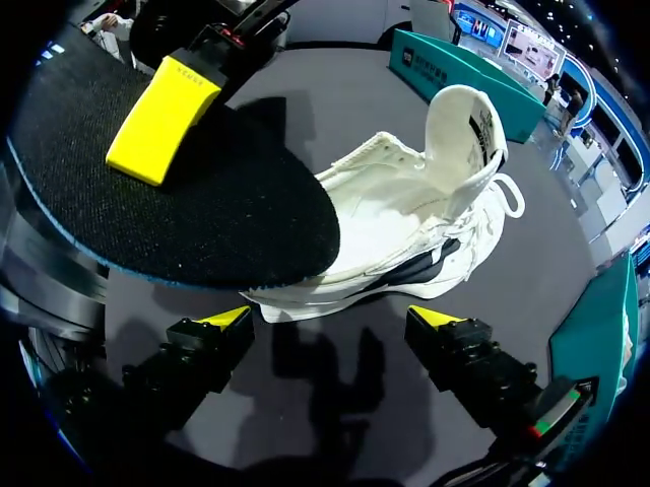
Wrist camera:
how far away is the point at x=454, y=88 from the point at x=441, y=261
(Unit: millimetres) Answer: 126 mm
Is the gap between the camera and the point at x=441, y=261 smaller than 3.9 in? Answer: No
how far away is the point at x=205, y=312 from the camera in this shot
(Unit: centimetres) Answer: 17.8 cm
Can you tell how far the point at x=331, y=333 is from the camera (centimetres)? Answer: 17.7 cm
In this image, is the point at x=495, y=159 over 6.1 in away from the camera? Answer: No
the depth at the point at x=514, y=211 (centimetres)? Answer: 25.0 cm
